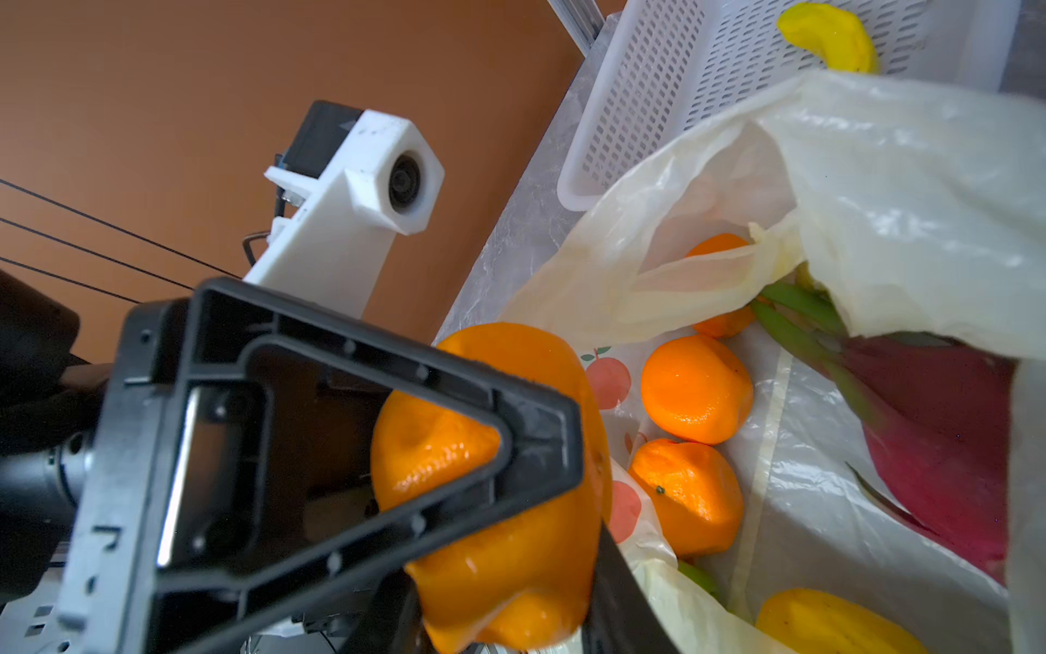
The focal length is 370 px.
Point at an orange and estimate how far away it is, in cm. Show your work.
Pixel: (684, 475)
Opposite edges: (656, 513), (732, 471)
Span in the image = sqrt((732 - 656)^2 + (513 - 471)^2) = 87 px
True span ≈ 5.8 cm
Distance from the camera = focal length * true span / span in the image = 370 * 5.8 / 87 = 24.7 cm
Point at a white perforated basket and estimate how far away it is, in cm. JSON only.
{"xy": [695, 53], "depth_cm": 43.6}
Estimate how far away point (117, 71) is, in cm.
39.4
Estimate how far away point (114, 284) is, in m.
0.446
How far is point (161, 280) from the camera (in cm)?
46.8
